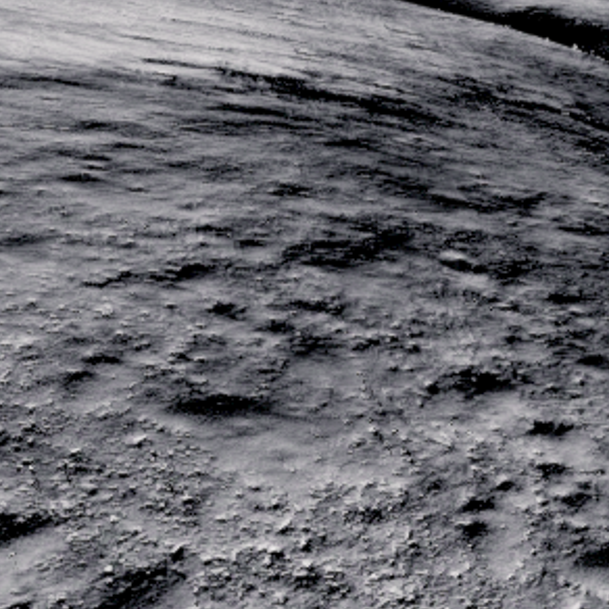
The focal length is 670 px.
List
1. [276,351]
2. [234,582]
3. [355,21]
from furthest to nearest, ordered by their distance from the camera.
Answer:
[355,21]
[276,351]
[234,582]

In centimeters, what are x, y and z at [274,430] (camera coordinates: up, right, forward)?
(-129, -30, 659)

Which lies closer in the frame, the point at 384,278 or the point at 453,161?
the point at 384,278

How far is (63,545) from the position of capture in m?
4.88

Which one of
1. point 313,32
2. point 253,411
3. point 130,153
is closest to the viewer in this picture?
point 253,411

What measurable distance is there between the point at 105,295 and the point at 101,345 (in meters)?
1.08

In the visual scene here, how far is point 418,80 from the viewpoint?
80.5 ft

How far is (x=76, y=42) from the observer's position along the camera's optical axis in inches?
762

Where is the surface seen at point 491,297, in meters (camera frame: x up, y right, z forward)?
(0.05, 2.94, 10.54)

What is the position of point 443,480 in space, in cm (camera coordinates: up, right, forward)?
(-176, 138, 637)

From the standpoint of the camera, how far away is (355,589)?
4.97 meters

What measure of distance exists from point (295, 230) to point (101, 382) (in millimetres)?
5135

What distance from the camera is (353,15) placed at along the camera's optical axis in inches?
1372

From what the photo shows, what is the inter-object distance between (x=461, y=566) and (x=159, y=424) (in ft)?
10.1

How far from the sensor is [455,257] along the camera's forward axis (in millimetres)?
11670

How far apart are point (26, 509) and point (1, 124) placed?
9.49 meters

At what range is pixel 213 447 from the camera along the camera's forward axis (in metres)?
6.20

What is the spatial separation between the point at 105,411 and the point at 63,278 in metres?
2.61

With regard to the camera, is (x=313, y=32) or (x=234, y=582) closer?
(x=234, y=582)

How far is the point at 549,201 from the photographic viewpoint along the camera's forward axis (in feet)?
53.6

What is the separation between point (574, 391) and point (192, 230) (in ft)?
19.2

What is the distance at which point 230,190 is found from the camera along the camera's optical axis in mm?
11992

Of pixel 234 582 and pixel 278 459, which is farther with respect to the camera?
pixel 278 459
